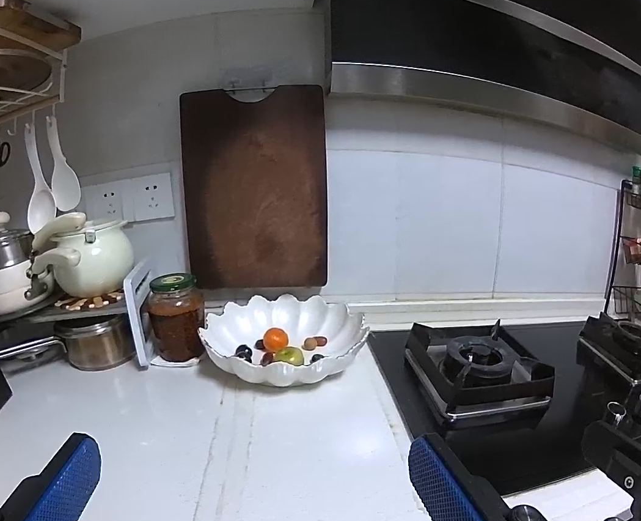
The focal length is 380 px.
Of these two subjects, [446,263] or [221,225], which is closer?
[221,225]

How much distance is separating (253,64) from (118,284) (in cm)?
49.1

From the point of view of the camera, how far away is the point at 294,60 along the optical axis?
2.179 feet

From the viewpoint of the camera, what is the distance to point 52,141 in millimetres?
537

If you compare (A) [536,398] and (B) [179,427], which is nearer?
(B) [179,427]

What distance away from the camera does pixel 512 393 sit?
0.473m

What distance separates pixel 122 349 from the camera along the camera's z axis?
23.67 inches

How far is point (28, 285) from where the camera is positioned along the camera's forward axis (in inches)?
20.78

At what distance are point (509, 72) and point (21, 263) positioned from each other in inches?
37.92

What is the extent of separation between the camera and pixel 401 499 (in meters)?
0.338

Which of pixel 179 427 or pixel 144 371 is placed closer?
pixel 179 427

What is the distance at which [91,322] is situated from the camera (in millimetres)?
552

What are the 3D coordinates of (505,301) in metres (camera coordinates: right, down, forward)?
(0.448, 0.079, 0.824)

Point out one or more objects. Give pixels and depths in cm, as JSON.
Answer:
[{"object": "scalloped white bowl", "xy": [338, 329], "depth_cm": 69.5}, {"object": "jar", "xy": [176, 317], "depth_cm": 59.2}]

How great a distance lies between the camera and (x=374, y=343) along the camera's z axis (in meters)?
0.691

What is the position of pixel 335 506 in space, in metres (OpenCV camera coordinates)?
(0.025, 0.250, 0.328)

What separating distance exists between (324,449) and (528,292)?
2.264ft

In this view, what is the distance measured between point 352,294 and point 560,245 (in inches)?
22.40
